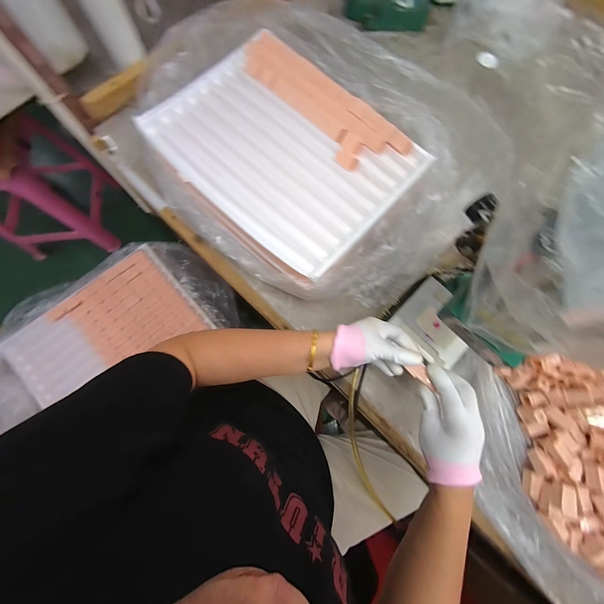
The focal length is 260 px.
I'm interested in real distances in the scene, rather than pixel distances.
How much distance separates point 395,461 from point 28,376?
856 millimetres

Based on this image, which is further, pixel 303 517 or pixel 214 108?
pixel 214 108

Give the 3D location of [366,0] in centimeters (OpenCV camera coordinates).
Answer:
(16.0, -74.6, 64.4)

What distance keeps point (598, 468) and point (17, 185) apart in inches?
62.96

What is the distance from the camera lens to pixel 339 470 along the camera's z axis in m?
0.498

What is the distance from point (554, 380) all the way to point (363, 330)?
1.181 ft

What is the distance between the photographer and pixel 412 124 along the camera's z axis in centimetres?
52.4

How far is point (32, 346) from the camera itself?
0.634m

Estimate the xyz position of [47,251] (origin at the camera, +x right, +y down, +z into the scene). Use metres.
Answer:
(-1.227, -0.244, 1.251)

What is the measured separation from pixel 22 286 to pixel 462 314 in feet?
6.173

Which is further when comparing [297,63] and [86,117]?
[86,117]

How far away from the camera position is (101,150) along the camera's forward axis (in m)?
0.562

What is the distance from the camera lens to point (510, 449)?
44.1cm

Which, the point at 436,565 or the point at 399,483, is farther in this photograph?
the point at 399,483

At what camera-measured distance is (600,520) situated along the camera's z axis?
1.254 feet

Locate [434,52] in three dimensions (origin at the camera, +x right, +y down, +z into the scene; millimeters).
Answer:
(336, -635, 661)

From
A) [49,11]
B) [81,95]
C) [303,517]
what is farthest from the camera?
[81,95]

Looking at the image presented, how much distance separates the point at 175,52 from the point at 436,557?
0.839m

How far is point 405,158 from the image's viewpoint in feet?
1.417

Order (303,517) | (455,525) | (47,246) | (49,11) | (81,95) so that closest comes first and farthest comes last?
(303,517) → (455,525) → (49,11) → (81,95) → (47,246)

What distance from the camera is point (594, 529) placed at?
0.388 meters

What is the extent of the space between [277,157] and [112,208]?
1.080 m

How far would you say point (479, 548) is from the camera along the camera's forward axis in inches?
28.02
